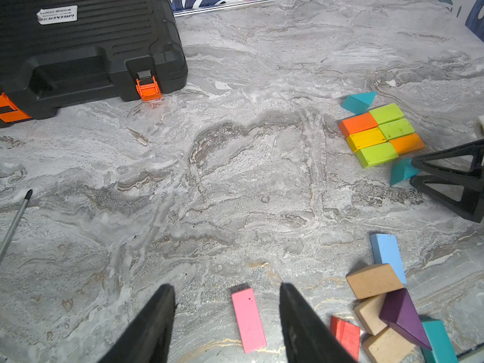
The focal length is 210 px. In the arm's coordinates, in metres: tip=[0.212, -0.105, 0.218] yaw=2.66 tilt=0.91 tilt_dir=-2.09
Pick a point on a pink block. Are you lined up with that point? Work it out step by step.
Pink block: at (248, 320)
Where the gripper would land if lowered vertically: (221, 287)
Error right in the image: about 0.032 m
Error up in the image: about -0.034 m
Image right, in the arm's axes = (cos(yaw), sin(yaw)) = (cos(2.66), sin(2.66)) = (-0.886, 0.463)
Image up, in the arm's axes = (-sin(yaw), cos(yaw)) = (-0.463, -0.886)
Move = error right * image right + error up * image up = 0.032 * (-0.886, 0.463) + (-0.034) * (-0.463, -0.886) = (-0.013, 0.045) m
Target = tip + move = (0.212, -0.105) + (-0.013, 0.045) = (0.199, -0.060) m
Length of the move = sqrt((-0.013)^2 + 0.045^2) = 0.047 m
Lined up (within 0.02 m)? 0.047 >= 0.02, so no
